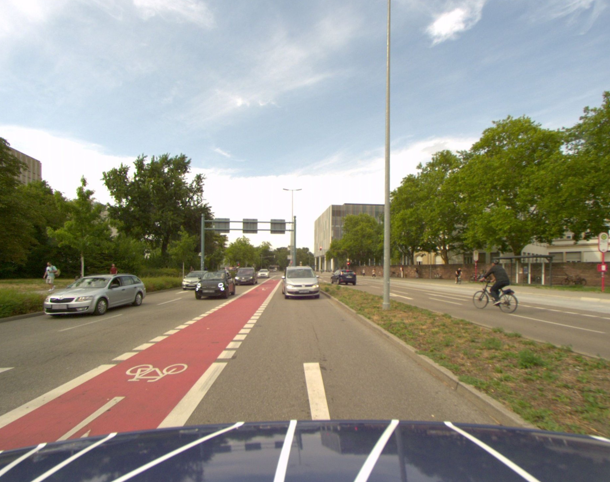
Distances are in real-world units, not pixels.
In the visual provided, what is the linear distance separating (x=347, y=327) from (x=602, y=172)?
2991cm

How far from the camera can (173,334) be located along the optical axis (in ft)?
25.0

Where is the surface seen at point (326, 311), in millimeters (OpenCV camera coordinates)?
(856, 2794, 11747)

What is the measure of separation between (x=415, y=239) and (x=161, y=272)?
37.3m

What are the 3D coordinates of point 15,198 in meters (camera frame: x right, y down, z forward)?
(-20.16, -2.94, 20.60)

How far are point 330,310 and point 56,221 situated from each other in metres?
35.4

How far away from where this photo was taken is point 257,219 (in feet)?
118

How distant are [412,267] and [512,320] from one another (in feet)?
138

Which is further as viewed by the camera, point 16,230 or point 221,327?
point 16,230

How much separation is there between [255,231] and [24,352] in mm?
29924

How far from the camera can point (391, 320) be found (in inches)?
353

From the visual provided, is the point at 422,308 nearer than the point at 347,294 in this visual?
Yes

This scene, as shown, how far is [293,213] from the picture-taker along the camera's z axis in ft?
137

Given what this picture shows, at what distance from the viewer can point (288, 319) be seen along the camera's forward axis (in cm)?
977

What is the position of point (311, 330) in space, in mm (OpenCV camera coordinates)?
(185, 2464, 8056)

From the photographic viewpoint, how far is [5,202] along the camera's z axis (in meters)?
20.0

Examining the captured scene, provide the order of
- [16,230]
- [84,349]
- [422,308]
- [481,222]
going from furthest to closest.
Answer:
[481,222] > [16,230] > [422,308] > [84,349]

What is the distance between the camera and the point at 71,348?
20.8 ft

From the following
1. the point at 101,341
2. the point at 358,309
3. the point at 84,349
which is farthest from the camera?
the point at 358,309

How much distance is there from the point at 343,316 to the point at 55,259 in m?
35.8

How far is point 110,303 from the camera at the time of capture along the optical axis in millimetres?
10916

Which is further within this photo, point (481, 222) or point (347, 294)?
point (481, 222)

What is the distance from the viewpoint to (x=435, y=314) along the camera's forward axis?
1074 cm
